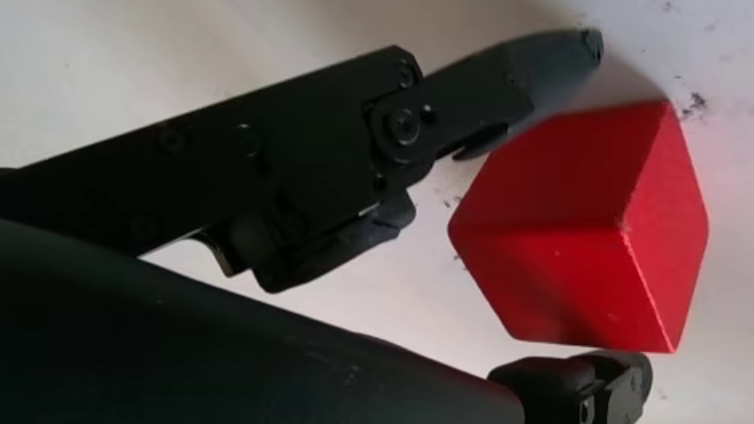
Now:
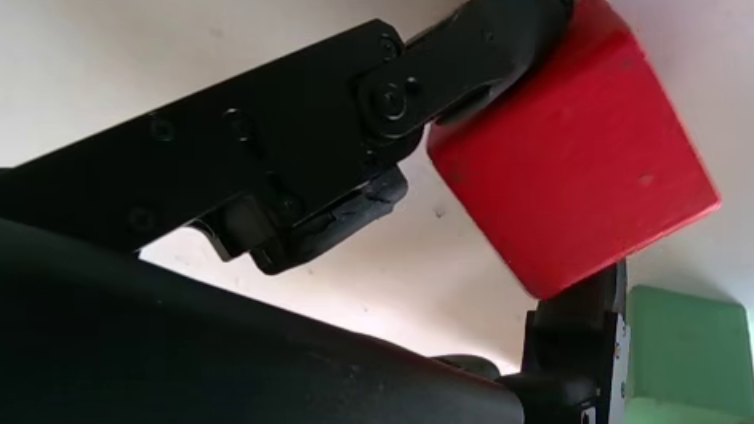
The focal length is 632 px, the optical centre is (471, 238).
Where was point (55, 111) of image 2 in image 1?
[494, 355]
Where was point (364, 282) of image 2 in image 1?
out of view
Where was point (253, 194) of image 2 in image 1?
on the gripper
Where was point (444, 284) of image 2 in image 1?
out of view
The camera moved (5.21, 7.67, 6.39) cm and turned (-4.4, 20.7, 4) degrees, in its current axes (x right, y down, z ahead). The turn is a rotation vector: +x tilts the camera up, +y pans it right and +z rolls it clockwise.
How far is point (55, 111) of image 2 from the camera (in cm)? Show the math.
Match in image 1: (494, 355)
Lens distortion: small
Without the rotation = (494, 355) rotated by (4.4, -20.7, -4) degrees = (266, 316)
Shift in x = 266 − 55 = 211 px
Pixels from centre = 266 − 471 = -205 px
Depth = (focal length × move right − pixels from centre × move ahead) ÷ shift = (632 × 5.21 − (-205) × 6.39) ÷ 211 = (3292.72 − (-1309.95)) ÷ 211 = 4602.67 ÷ 211 = 21.8 cm
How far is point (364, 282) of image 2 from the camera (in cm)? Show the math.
Match in image 1: out of view, so can't triangulate
Estimated depth ≈ 25.8 cm
